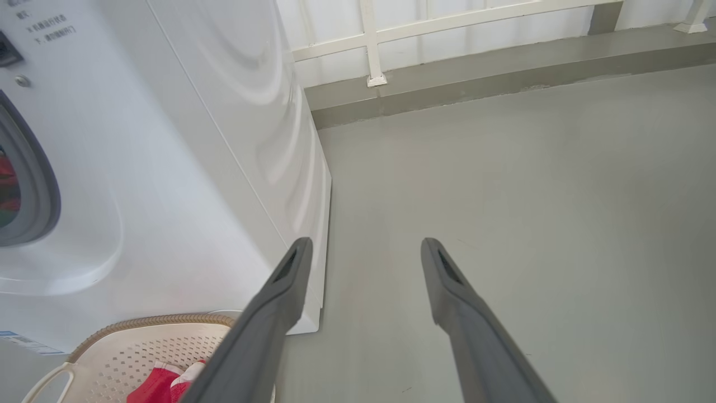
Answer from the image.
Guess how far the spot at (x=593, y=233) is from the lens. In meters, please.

0.473 m

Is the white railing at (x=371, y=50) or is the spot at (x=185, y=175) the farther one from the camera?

the white railing at (x=371, y=50)

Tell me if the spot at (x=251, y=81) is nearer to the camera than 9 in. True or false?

false

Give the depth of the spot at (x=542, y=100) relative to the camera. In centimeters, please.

81.3 cm

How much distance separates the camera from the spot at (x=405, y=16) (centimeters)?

90.1 cm

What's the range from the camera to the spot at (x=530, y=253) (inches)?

18.7 in

